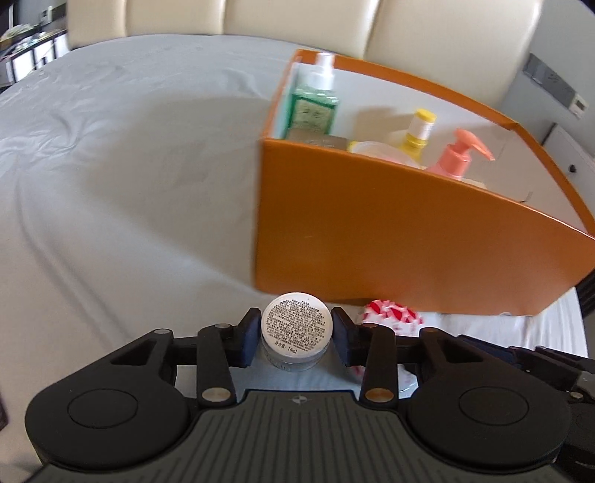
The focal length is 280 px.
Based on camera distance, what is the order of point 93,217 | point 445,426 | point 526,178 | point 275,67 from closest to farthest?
point 445,426 < point 93,217 < point 526,178 < point 275,67

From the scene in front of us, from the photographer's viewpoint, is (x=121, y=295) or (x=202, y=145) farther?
(x=202, y=145)

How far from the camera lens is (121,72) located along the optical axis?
43.6cm

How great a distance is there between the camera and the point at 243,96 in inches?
15.13

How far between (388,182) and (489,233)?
73 mm

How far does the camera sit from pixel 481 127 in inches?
10.51

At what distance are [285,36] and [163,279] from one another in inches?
32.26

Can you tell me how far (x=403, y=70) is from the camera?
0.658 meters

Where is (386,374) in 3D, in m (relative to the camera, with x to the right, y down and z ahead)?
(0.023, 0.035, 0.071)

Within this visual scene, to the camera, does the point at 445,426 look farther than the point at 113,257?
No

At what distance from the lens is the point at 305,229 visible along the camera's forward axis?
0.457ft

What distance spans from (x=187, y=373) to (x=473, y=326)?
0.708ft

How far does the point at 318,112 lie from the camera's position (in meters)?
0.246

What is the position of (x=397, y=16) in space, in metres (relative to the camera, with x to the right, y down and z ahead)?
(0.257, -0.630, 0.533)

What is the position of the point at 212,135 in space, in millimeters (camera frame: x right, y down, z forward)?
(-108, -136, 305)

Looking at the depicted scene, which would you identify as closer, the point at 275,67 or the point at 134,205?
the point at 134,205

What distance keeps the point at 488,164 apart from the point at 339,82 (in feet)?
0.739

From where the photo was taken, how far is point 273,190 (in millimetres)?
123

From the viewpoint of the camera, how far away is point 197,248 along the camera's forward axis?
20.9 cm

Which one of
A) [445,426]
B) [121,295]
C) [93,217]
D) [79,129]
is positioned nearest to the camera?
[445,426]

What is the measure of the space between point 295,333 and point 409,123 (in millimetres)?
268

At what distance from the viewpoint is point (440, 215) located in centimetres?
12.6

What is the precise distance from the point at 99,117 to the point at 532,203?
59.0cm
